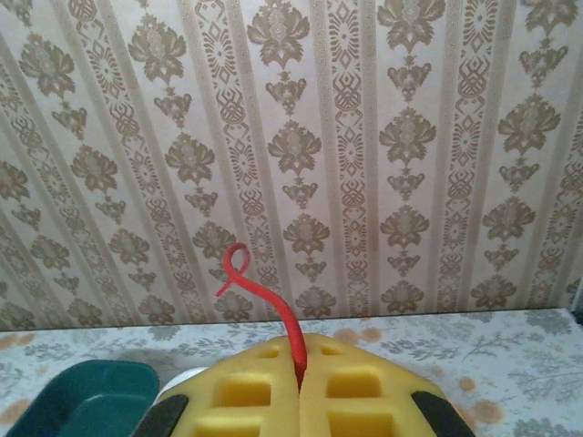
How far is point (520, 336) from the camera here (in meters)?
0.510

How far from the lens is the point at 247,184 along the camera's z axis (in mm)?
489

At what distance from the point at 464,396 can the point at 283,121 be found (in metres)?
0.416

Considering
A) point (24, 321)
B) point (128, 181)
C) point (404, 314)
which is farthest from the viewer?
point (24, 321)

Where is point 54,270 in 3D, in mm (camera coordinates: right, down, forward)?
(-408, 90, 599)

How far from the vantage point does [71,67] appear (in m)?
0.421

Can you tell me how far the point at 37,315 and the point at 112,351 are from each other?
0.649ft

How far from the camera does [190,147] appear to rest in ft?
1.528

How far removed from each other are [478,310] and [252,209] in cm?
40.4

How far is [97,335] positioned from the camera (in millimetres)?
623

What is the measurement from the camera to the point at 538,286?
21.52 inches

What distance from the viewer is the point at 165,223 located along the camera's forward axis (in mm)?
531

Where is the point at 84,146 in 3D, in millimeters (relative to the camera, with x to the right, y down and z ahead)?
(-282, -97, 474)

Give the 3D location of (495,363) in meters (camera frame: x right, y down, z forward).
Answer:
(0.274, 0.199, 0.480)

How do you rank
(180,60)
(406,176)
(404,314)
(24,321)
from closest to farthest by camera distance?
(180,60), (406,176), (404,314), (24,321)

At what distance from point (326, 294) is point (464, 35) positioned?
40.3 centimetres

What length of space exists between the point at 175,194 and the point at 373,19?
1.100 ft

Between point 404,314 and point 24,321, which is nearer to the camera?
point 404,314

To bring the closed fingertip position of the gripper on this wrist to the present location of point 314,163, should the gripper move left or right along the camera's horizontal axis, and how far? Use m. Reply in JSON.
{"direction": "right", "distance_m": 0.026}

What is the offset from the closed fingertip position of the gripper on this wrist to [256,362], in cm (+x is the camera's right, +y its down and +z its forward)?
(-0.9, -0.5, -1.8)

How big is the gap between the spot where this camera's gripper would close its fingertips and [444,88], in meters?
0.402

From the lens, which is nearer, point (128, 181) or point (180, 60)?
point (180, 60)

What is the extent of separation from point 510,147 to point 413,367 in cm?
31.7

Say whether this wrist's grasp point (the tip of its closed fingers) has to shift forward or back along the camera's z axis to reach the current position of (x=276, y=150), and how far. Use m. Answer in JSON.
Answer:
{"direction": "forward", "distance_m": 0.367}

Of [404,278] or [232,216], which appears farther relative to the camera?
[404,278]

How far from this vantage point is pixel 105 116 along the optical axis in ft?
1.479

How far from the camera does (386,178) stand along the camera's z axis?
18.51 inches
